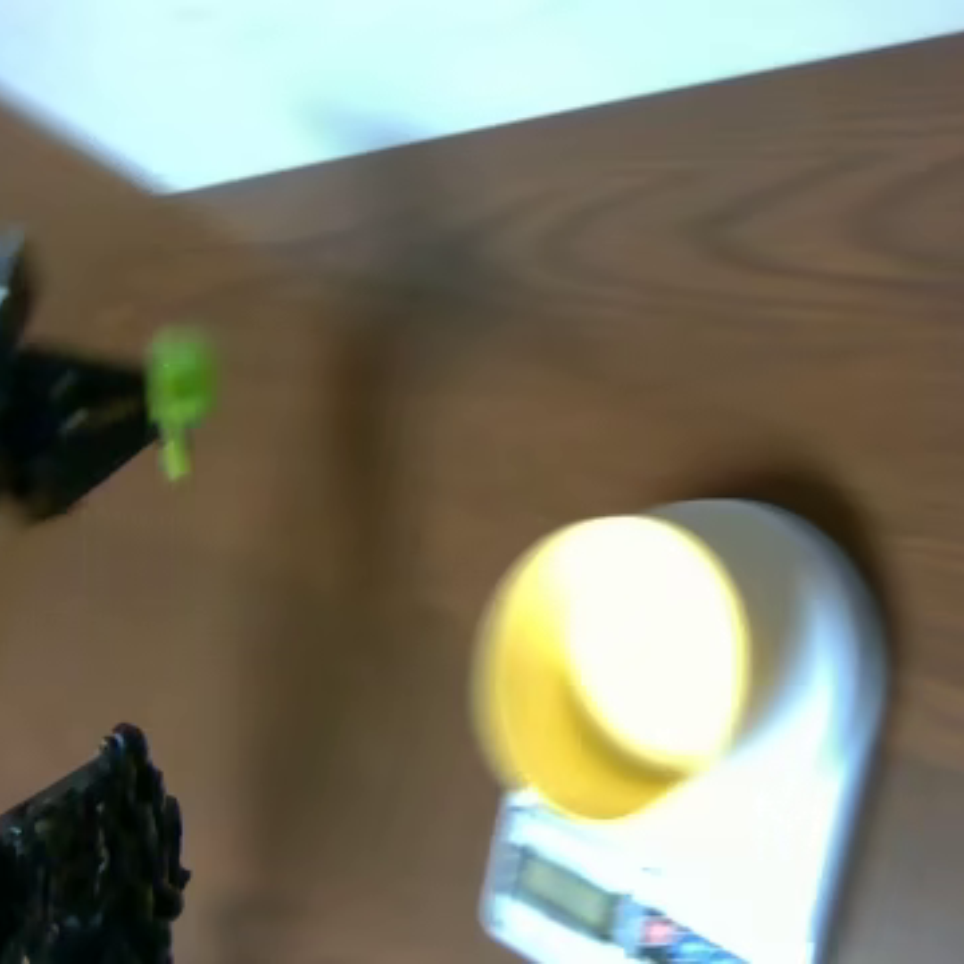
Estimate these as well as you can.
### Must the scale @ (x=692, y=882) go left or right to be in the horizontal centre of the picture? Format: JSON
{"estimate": "left"}

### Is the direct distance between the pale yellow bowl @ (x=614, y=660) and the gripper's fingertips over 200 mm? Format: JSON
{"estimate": true}

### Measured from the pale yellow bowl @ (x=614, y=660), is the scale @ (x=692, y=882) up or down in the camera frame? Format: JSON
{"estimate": "down"}

